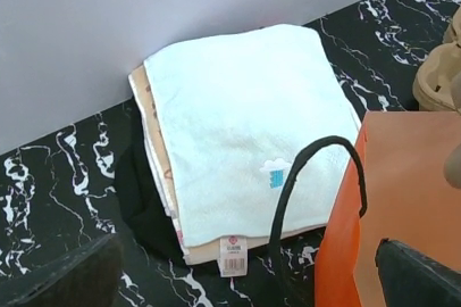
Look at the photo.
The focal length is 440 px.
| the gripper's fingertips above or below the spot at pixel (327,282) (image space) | above |
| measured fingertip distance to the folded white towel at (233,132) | 0.399 meters |
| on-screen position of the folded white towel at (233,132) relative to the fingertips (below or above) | above |
